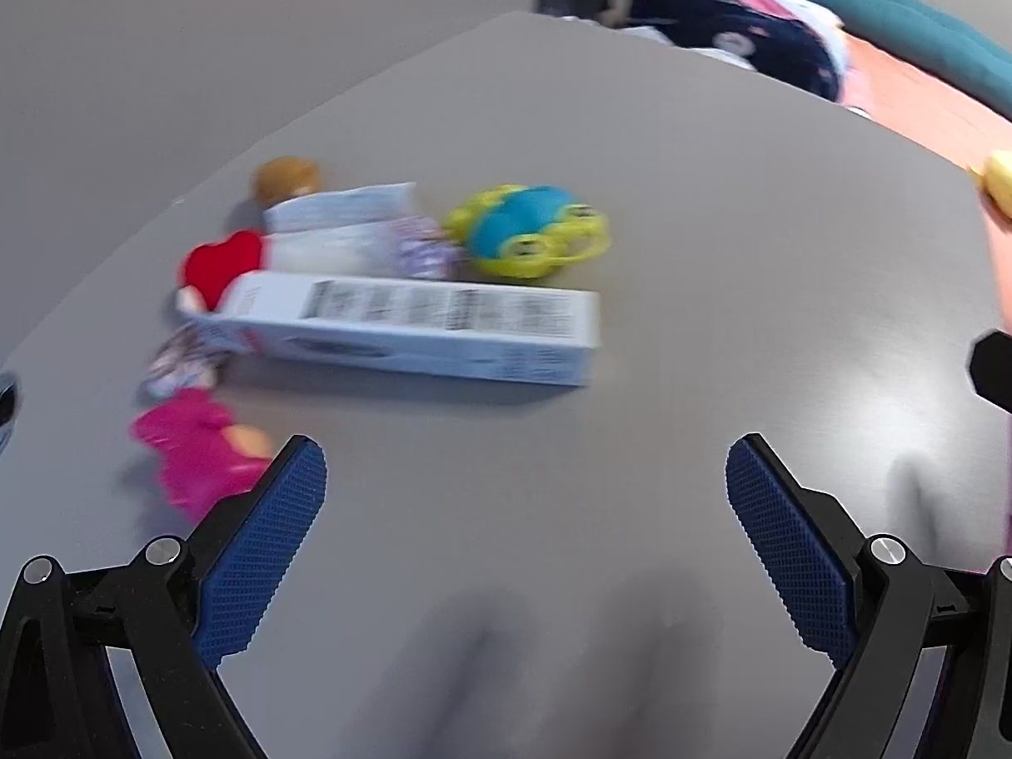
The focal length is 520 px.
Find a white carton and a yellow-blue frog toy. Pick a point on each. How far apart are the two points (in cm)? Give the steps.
White carton: pixel (435, 328), depth: about 17.8 cm
Yellow-blue frog toy: pixel (518, 231), depth: about 21.3 cm
Offset in the image plane: about 4.9 cm
Depth offset = 21.3 - 17.8 = 3.5 cm
Straight-line distance = sqrt(offset in the image plane^2 + depth offset^2) = sqrt(4.9^2 + 3.5^2) = 6.0 cm
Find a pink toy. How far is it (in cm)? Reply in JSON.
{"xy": [213, 456], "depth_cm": 13.6}
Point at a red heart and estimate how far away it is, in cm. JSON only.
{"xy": [208, 268], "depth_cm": 20.7}
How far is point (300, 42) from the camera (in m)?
0.31
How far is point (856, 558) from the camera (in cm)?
6.5
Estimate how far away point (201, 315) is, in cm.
18.0
